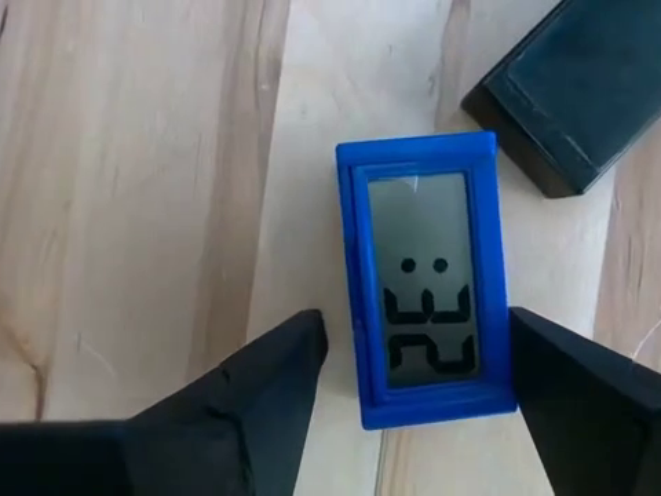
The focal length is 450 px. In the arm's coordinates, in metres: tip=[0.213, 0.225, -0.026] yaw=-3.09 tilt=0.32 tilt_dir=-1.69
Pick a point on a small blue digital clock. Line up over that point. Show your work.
Small blue digital clock: at (417, 181)
Where the gripper would land: (420, 323)
Error right in the picture ~ -0.005 m
Error up in the picture ~ 0.031 m
Picture right, in the arm's axes = (cos(yaw), sin(yaw)) = (cos(-3.09), sin(-3.09)) = (-0.999, -0.052)
Picture up, in the arm's axes = (-sin(yaw), cos(yaw)) = (0.052, -0.999)
Move = error right * picture right + error up * picture up = -0.005 * (-0.999, -0.052) + 0.031 * (0.052, -0.999) = (0.007, -0.031) m
Goal = tip + move = (0.213, 0.225) + (0.007, -0.031) = (0.220, 0.194) m
Distance to move = sqrt(0.007**2 + (-0.031)**2) = 0.032 m
Already lined up (within 0.02 m)? 0.032 >= 0.02, so no
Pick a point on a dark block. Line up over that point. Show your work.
Dark block: at (610, 57)
Where the gripper would land: (420, 323)
Error right in the picture ~ 0.030 m
Error up in the picture ~ 0.055 m
Picture right, in the arm's axes = (cos(yaw), sin(yaw)) = (cos(-3.09), sin(-3.09)) = (-0.999, -0.052)
Picture up, in the arm's axes = (-sin(yaw), cos(yaw)) = (0.052, -0.999)
Move = error right * picture right + error up * picture up = 0.030 * (-0.999, -0.052) + 0.055 * (0.052, -0.999) = (-0.027, -0.057) m
Goal = tip + move = (0.213, 0.225) + (-0.027, -0.057) = (0.186, 0.168) m
Distance to move = sqrt((-0.027)**2 + (-0.057)**2) = 0.063 m
Already lined up (within 0.02 m)? 0.063 >= 0.02, so no
